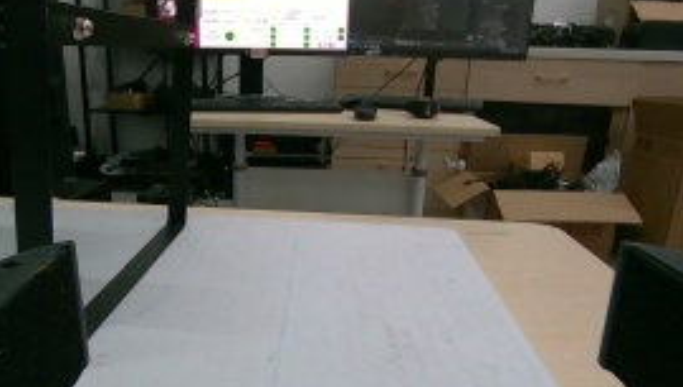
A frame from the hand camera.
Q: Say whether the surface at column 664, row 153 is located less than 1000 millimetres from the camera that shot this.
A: no
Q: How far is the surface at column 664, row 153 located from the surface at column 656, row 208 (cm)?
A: It comes to 20.7 centimetres.
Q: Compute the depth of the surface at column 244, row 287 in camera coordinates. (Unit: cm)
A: Depth: 31.7 centimetres.
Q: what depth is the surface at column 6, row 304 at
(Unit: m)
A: I'd say 0.065 metres.
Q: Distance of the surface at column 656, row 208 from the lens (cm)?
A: 216.8 centimetres from the camera.
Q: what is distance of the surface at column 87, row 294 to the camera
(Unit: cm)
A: 29.4 centimetres from the camera.
